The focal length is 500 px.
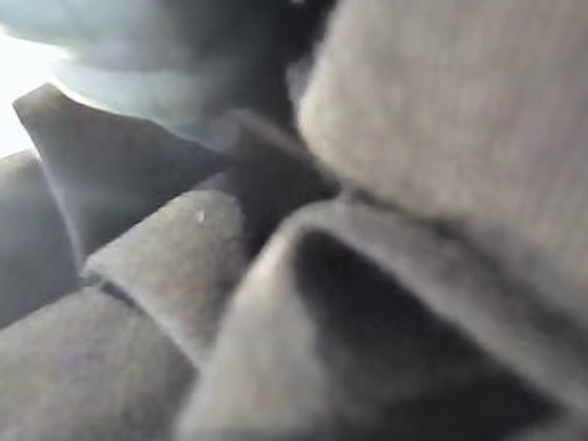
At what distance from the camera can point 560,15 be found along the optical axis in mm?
62

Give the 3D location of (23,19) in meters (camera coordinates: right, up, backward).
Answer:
(-0.034, 0.025, -0.069)

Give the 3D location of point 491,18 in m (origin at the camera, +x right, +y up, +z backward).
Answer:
(0.027, 0.027, -0.067)

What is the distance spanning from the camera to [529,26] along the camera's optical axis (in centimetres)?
6.4

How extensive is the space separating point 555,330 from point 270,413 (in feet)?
0.149

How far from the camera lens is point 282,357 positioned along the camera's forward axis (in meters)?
0.065

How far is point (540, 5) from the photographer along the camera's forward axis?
62mm

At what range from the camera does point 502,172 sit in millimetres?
74

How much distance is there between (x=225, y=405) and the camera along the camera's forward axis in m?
0.067

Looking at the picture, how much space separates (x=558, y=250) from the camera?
0.071 meters

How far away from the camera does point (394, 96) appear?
60 mm

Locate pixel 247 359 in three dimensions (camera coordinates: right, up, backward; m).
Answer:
(-0.006, -0.018, -0.067)

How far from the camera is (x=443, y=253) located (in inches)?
2.42
